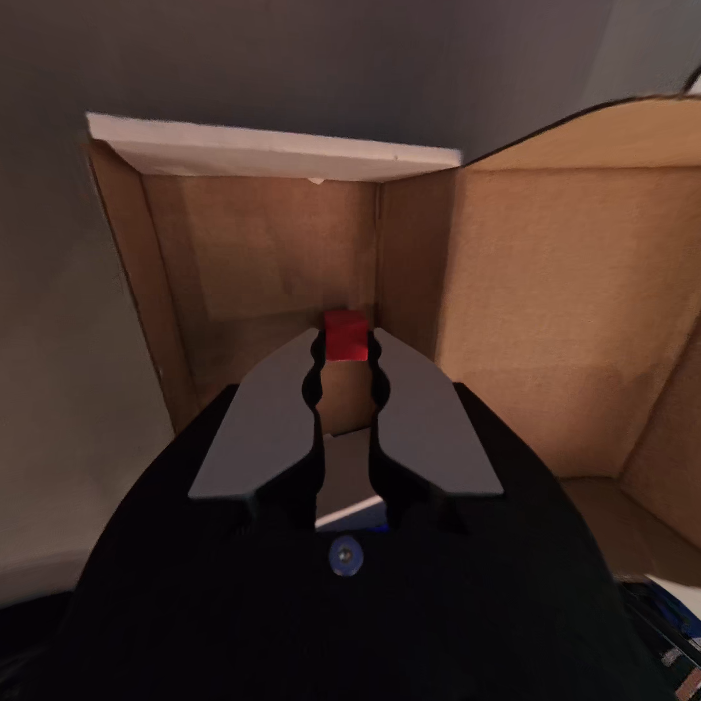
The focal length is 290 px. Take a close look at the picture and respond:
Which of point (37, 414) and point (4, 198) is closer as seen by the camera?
point (4, 198)

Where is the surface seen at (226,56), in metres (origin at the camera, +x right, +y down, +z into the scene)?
(-0.045, -0.105, 0.105)

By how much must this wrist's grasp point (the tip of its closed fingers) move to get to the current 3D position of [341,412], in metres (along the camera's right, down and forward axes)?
(-0.004, 0.046, 0.044)

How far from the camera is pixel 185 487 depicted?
65mm

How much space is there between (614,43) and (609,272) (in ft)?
0.536

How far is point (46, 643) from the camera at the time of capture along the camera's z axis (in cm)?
14.3

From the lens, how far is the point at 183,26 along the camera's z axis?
98mm

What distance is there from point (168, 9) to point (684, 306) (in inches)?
8.50

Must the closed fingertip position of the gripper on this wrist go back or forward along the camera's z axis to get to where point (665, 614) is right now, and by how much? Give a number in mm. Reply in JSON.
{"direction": "forward", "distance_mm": 2032}

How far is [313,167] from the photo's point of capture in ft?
0.337

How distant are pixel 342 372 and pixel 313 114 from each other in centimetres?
12.5

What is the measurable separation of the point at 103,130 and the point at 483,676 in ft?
0.379

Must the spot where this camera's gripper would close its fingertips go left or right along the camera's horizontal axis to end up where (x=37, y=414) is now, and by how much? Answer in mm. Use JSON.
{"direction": "left", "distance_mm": 130}

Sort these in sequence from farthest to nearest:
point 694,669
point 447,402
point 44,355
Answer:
point 694,669
point 44,355
point 447,402

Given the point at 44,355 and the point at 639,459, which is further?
the point at 639,459

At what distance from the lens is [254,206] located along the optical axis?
0.127m

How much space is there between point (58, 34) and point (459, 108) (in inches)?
6.12

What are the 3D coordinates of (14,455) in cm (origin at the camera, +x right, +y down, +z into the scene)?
(-14.3, 4.5, 12.5)

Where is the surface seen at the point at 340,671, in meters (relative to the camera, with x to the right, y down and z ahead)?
(-0.001, 0.042, 0.039)

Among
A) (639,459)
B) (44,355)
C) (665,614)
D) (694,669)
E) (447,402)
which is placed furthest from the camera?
(665,614)

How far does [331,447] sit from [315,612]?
140 millimetres

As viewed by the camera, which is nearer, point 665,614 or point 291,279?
point 291,279

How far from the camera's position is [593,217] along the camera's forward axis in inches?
4.17

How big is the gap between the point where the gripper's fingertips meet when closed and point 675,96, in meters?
0.117

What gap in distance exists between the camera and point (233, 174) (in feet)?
0.374

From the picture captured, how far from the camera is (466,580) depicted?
47 millimetres

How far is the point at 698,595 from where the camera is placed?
332.1 cm
